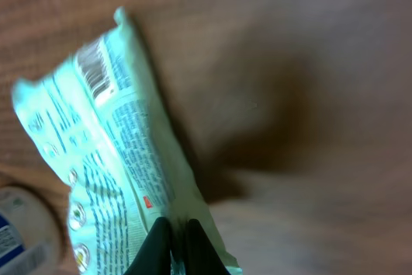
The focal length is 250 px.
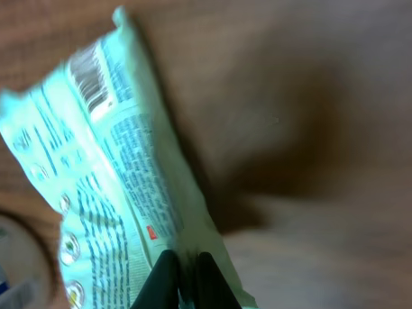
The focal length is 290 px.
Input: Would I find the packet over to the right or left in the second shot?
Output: Left
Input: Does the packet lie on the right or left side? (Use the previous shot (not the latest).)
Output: Left
